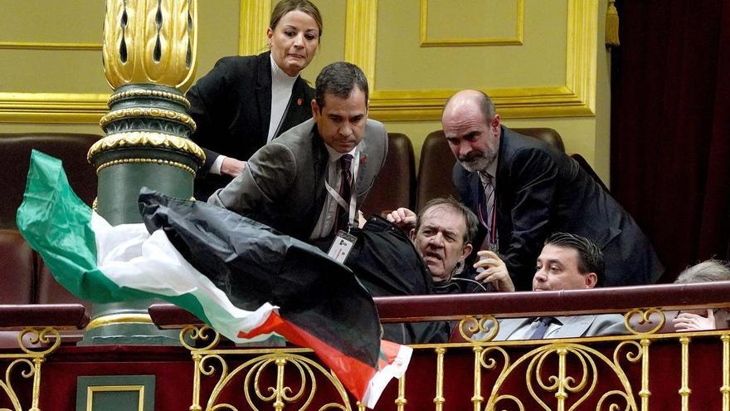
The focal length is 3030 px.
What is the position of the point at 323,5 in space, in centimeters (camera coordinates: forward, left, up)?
(1323, 18, 87)

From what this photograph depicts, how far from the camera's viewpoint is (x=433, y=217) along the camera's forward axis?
9164mm

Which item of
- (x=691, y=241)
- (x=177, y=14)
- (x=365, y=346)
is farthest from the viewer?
(x=691, y=241)

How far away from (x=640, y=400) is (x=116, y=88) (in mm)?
1870

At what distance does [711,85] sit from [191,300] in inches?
236

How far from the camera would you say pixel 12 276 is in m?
10.9

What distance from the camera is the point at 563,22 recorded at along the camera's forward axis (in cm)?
1282

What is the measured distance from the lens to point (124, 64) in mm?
8062

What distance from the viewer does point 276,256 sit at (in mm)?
7031

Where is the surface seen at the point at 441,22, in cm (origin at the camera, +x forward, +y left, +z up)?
(1308, -33, 79)

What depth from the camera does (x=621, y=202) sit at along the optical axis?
1282cm

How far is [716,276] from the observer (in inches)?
313

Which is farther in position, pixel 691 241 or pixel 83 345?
pixel 691 241

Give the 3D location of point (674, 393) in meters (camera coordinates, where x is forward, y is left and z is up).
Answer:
(6.99, -0.71, -0.43)

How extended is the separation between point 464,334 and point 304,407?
43 centimetres

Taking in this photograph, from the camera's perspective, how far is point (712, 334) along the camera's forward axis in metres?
6.95

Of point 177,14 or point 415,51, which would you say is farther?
point 415,51

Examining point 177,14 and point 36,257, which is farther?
point 36,257

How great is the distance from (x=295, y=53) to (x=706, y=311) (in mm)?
2630

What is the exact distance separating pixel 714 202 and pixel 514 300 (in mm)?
5321

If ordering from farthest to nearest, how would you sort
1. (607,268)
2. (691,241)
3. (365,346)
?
1. (691,241)
2. (607,268)
3. (365,346)

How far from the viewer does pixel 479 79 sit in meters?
12.8

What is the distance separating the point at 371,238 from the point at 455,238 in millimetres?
911
